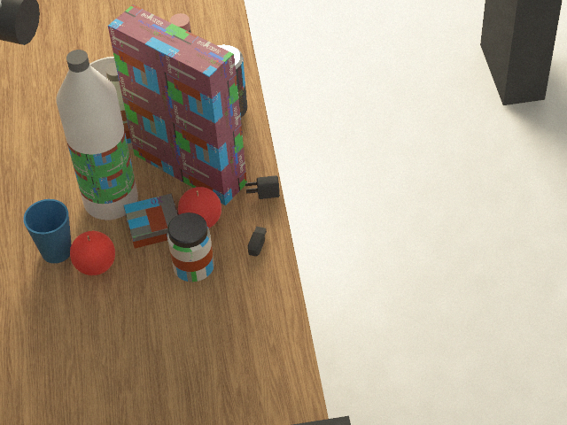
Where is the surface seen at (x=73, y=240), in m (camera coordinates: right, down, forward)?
(-0.329, 0.044, 1.901)

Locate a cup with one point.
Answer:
(50, 229)

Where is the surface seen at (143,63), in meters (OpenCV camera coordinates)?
(-0.207, -0.220, 1.797)

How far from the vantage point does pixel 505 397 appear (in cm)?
266.8

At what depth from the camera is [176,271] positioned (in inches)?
72.01

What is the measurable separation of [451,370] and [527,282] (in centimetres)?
31.0

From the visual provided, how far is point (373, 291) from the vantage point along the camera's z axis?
9.394ft

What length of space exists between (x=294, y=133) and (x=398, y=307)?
612 mm

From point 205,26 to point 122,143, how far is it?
0.451m

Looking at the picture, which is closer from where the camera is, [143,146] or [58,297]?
[58,297]

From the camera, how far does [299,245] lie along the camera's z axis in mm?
2959

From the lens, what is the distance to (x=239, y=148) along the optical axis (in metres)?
1.883

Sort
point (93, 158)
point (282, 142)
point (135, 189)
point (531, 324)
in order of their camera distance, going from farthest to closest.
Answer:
point (282, 142)
point (531, 324)
point (135, 189)
point (93, 158)

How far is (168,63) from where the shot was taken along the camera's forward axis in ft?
5.751

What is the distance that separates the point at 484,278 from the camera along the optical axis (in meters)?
2.874

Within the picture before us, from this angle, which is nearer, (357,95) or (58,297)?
(58,297)

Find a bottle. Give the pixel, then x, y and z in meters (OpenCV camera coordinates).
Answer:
(96,139), at (-0.274, -0.107, 1.781)

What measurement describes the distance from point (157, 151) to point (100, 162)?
0.499 ft

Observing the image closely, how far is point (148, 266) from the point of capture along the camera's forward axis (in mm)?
1863
